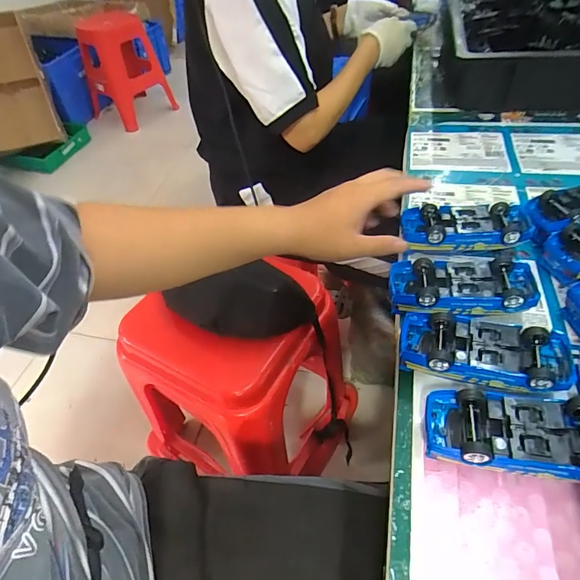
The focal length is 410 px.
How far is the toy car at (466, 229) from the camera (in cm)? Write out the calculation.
Edges: (400, 227), (530, 225)
Real size: about 14.8 cm
Size in pixels = sqrt((530 - 400)^2 + (227 - 225)^2) = 130 px
Depth = focal length * real size / size in pixels = 410 * 14.8 / 130 = 46.7 cm
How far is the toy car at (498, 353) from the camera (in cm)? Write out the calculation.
Edges: (399, 341), (575, 366)
Real size: about 15.4 cm
Size in pixels = sqrt((575 - 399)^2 + (366 - 341)^2) = 178 px
Depth = focal length * real size / size in pixels = 410 * 15.4 / 178 = 35.5 cm
